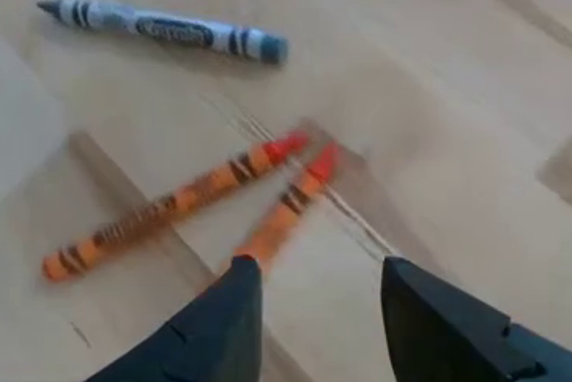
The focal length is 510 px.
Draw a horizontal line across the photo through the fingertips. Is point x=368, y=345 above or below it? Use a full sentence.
Point x=368, y=345 appears below the fingertips in the photo.
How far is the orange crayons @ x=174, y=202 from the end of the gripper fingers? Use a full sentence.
The orange crayons @ x=174, y=202 are located 7.2 cm from the end effector's fingertips.
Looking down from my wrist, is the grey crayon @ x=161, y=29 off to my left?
yep
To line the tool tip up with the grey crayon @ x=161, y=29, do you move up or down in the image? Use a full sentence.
Judging by the wrist camera, the tool tip reaches alignment with the grey crayon @ x=161, y=29 by moving up.
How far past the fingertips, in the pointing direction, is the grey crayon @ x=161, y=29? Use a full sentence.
The gripper's remaining advance to be level with the grey crayon @ x=161, y=29 is 8.8 cm.
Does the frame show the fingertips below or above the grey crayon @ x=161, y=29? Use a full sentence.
The fingertips appear below the grey crayon @ x=161, y=29 in the frame.
